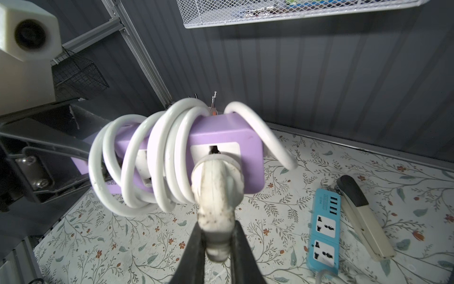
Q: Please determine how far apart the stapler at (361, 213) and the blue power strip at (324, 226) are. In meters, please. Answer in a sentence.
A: I get 0.07 metres.
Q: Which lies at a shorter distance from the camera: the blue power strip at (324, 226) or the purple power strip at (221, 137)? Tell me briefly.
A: Closer: the purple power strip
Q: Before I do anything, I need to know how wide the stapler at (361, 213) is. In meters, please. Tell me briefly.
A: The stapler at (361, 213): about 0.05 metres.
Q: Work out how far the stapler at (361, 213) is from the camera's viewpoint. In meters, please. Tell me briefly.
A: 0.32 metres, roughly.
